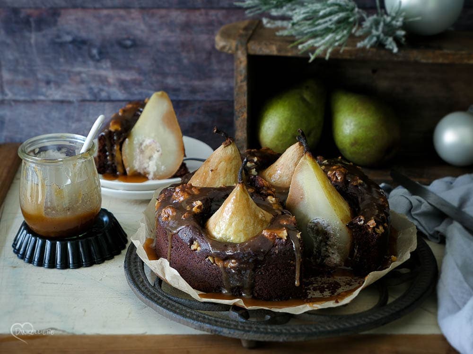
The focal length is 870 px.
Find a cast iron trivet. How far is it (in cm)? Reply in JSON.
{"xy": [282, 321], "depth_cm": 68.6}
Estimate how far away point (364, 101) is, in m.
0.992
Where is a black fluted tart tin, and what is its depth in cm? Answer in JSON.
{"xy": [73, 246], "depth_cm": 78.0}
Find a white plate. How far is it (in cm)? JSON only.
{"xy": [154, 184], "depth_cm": 89.1}
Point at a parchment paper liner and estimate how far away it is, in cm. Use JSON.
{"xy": [182, 285], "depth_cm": 70.2}
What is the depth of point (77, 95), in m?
1.116
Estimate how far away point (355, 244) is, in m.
0.735
